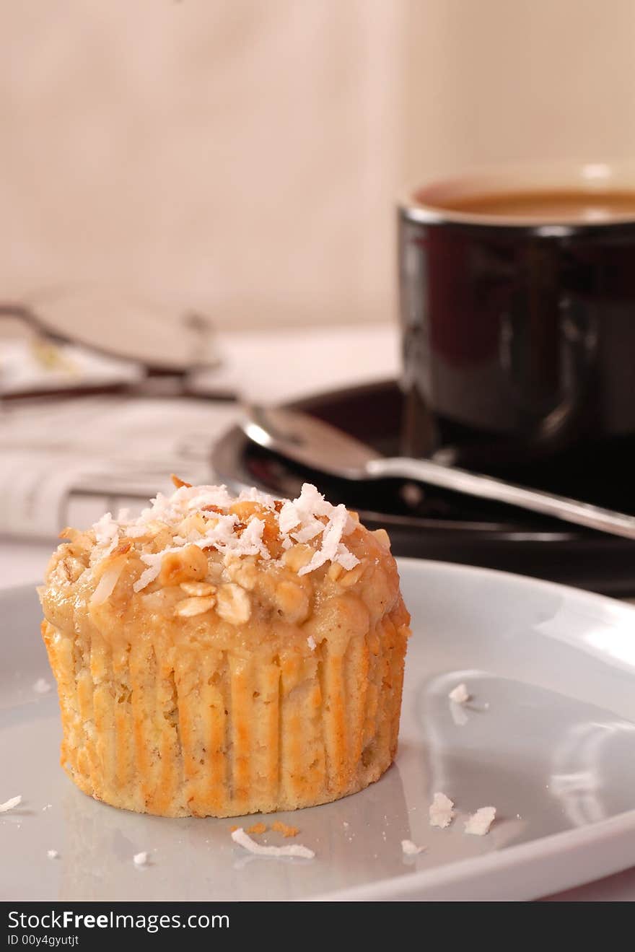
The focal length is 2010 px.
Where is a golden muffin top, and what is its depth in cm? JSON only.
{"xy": [221, 563], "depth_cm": 38.9}
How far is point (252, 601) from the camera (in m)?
0.381
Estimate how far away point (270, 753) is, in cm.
38.6
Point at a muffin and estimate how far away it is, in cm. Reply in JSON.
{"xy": [226, 654], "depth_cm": 38.4}
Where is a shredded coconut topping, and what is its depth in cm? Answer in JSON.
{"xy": [227, 528], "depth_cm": 39.3}
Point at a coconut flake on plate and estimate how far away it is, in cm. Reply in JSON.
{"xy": [270, 850], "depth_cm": 36.1}
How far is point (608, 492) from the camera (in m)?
0.525
